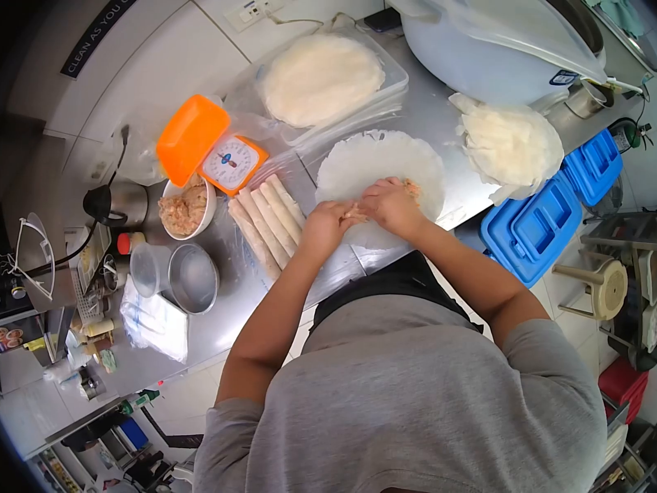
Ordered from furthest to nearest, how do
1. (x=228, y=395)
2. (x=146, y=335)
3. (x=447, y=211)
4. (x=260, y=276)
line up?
(x=146, y=335) → (x=260, y=276) → (x=447, y=211) → (x=228, y=395)

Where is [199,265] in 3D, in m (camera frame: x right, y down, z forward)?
(-0.319, 0.045, 0.563)

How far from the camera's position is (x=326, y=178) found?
50.5 cm

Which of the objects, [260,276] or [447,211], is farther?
[260,276]

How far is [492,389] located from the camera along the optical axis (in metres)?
0.143

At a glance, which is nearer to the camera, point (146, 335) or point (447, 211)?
point (447, 211)

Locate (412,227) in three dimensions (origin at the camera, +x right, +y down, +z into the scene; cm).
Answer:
(13.3, -3.2, 38.7)

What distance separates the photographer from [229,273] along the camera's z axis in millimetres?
578

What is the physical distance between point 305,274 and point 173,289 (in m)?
0.409

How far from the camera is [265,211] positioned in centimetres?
50.2

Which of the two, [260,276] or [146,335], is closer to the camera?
[260,276]

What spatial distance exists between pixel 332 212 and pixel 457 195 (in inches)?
9.92

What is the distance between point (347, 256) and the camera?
51.1cm

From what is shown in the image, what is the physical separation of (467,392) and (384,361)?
8.0cm

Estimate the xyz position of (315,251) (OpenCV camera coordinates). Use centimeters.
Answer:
(-2.1, 0.8, 41.4)

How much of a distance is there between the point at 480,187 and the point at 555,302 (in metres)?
1.347

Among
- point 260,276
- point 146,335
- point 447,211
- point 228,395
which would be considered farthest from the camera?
point 146,335

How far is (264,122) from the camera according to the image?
45.8cm

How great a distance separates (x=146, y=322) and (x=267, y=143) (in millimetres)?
650

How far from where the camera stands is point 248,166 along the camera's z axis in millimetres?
522

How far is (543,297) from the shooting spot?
1066 mm

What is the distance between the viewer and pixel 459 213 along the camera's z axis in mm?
450

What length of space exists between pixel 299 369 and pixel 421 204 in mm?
372
